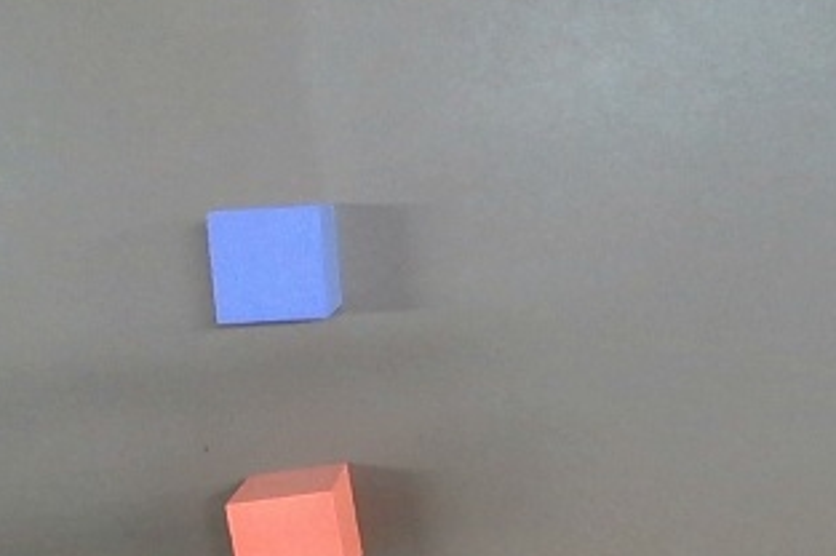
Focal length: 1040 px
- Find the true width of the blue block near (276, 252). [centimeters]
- 6.7 centimeters.
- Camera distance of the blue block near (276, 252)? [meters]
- 0.549 meters.
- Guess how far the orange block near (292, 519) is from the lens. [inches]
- 22.7 inches.
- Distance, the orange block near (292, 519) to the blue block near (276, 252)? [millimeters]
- 148 millimeters.
